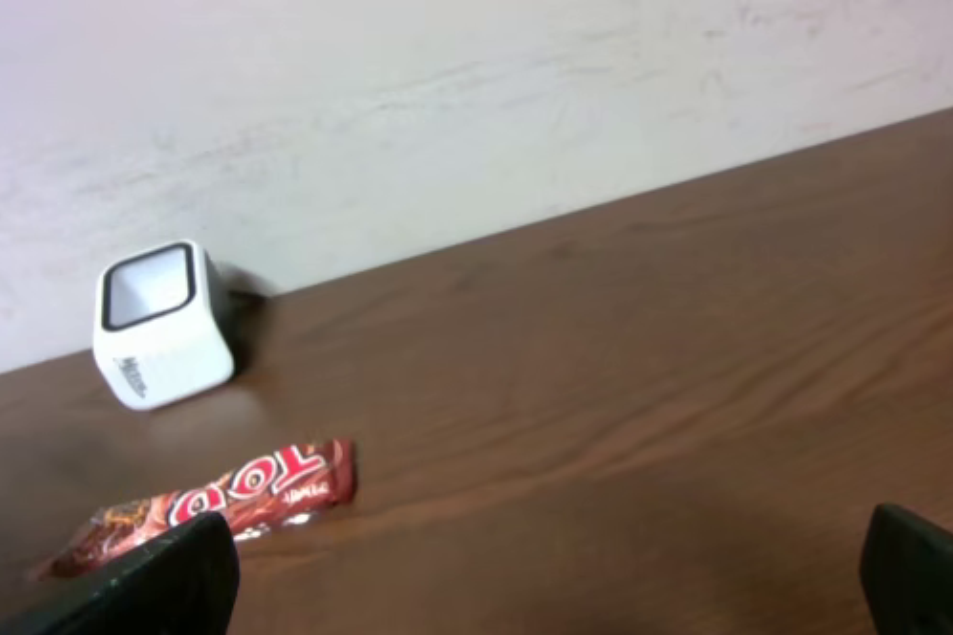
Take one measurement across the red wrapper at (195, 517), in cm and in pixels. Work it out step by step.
Actual span ≈ 19.3 cm
Edges: (38, 571), (354, 464)
Span in pixels = √((354 − 38)² + (571 − 464)²) = 334 px
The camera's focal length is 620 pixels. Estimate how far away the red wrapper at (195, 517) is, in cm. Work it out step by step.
Distance = focal length × actual span ÷ span in pixels = 620 × 19.3 ÷ 334 = 35.8 cm
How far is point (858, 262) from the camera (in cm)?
42.4
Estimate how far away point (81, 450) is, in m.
0.45
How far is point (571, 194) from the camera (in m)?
0.60
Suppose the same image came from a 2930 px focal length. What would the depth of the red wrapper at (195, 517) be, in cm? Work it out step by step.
Distance = focal length × actual span ÷ span in pixels = 2930 × 19.3 ÷ 334 = 169.3 cm
